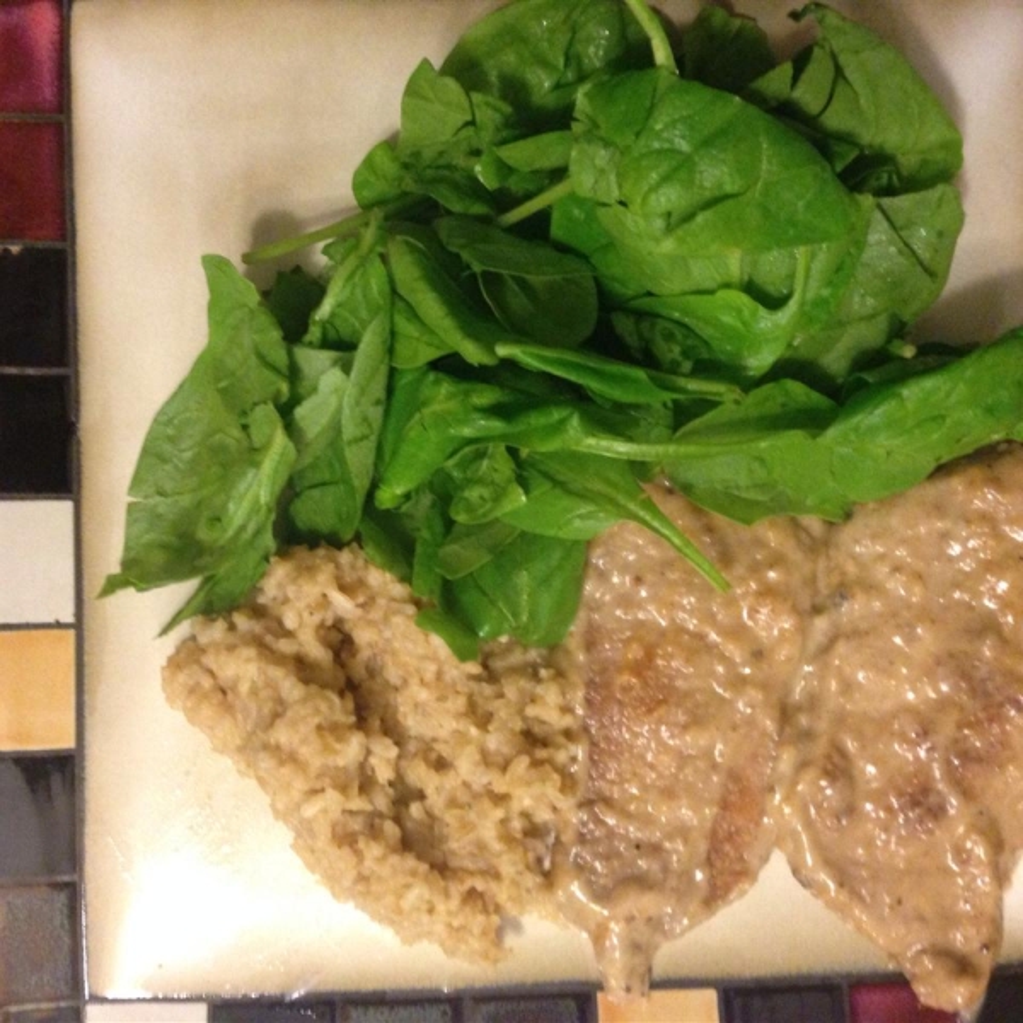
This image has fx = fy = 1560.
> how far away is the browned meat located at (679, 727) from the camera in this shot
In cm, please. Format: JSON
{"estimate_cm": 39.1}
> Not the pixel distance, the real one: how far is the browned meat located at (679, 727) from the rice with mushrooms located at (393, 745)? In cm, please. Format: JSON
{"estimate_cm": 7.2}
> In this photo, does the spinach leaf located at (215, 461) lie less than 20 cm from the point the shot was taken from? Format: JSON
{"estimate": false}
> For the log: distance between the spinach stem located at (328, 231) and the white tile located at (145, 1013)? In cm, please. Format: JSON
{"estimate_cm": 21.3}
